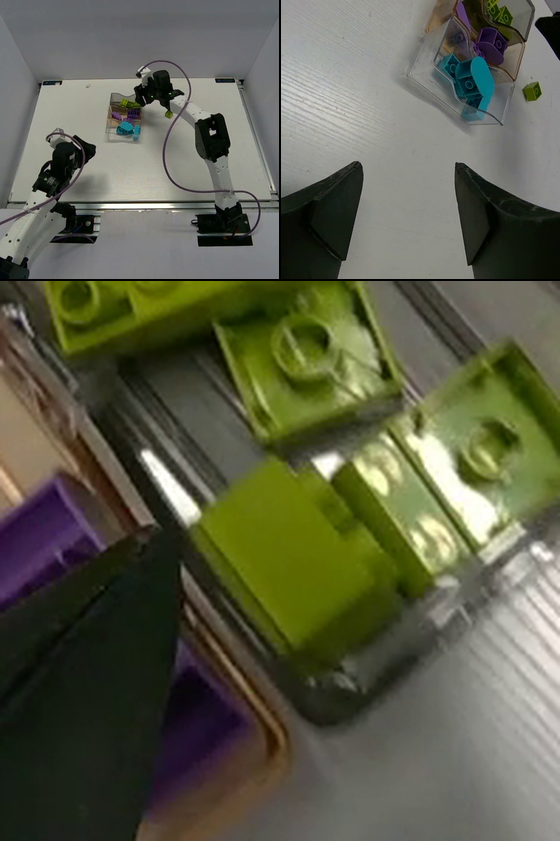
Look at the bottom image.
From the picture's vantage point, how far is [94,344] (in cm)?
21.3

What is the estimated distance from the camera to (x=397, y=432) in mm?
217

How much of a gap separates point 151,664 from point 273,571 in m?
0.061

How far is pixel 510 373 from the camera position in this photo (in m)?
0.217

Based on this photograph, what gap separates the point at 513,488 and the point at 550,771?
6.4 centimetres

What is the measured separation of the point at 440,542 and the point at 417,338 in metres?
0.054

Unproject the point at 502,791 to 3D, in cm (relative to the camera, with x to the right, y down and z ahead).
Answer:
(4.8, 4.9, 23.9)

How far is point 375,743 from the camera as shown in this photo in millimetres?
243

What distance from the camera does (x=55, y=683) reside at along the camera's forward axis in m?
0.106

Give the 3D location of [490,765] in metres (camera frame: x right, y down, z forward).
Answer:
(0.045, 0.044, 0.240)

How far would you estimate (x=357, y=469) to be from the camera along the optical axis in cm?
21.7

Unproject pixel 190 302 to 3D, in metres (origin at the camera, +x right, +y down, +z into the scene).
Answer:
(-0.016, -0.048, 0.204)

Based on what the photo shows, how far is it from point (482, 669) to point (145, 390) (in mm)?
95

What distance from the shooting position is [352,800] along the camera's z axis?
0.242 m

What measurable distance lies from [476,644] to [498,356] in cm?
6.4

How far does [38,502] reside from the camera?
221 mm

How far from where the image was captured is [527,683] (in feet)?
0.787
